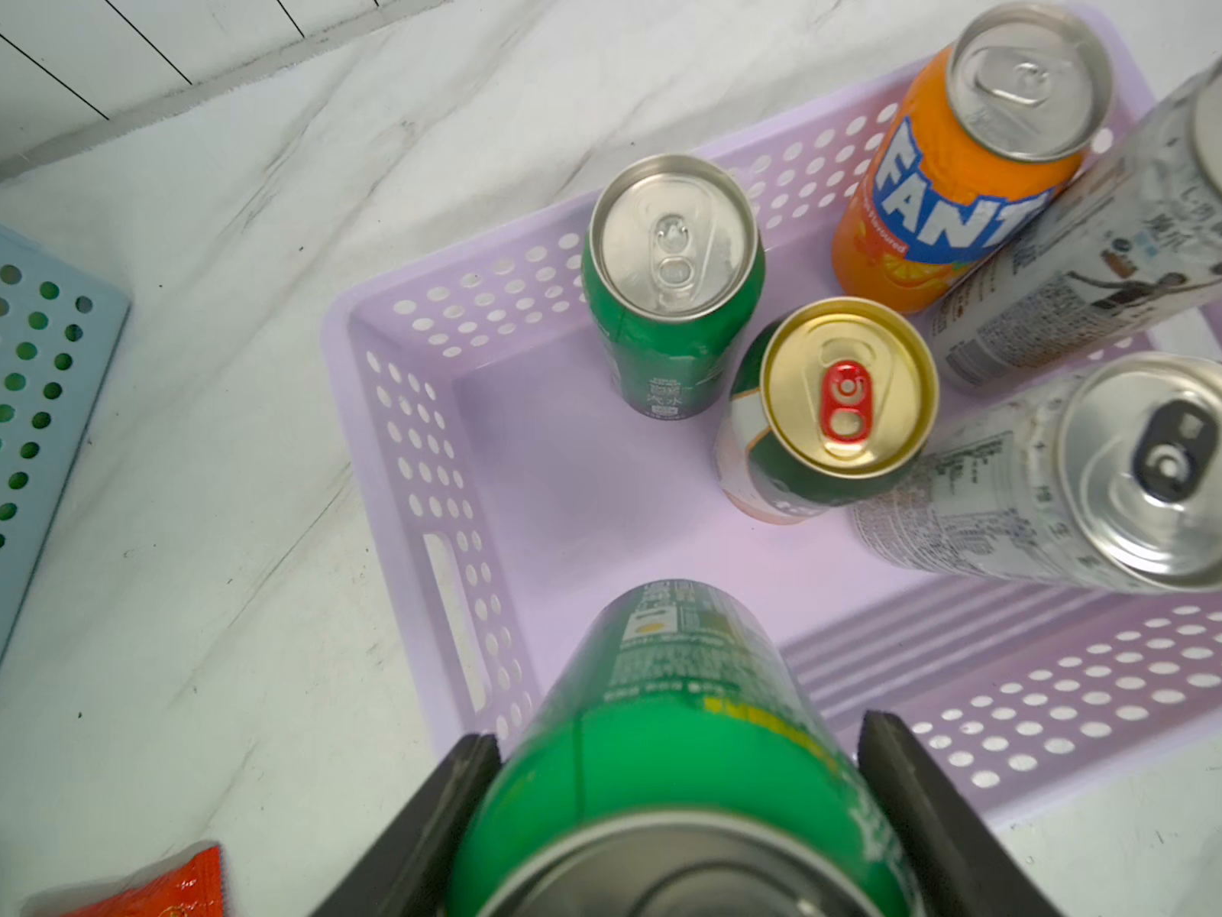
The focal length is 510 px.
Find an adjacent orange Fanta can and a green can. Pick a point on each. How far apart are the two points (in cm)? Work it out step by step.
Adjacent orange Fanta can: pixel (1006, 106), depth ~ 16.1 cm
Green can: pixel (675, 253), depth ~ 15.8 cm
Offset across the image ~ 11.2 cm
Depth offset = 16.1 - 15.8 = 0.3 cm
Total distance = sqrt(offset across the image**2 + depth offset**2) = sqrt(11.2**2 + 0.3**2) = 11.2 cm
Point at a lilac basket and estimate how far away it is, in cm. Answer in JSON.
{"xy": [538, 498], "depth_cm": 26.5}
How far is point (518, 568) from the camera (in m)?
0.261
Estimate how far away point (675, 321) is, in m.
0.158
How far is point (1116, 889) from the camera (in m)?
0.237
